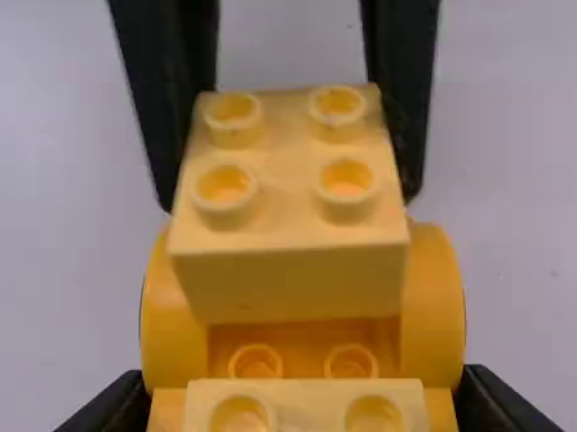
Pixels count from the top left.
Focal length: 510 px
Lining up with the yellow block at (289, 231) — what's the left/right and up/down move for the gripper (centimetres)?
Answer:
0.3cm to the left, 4.1cm up
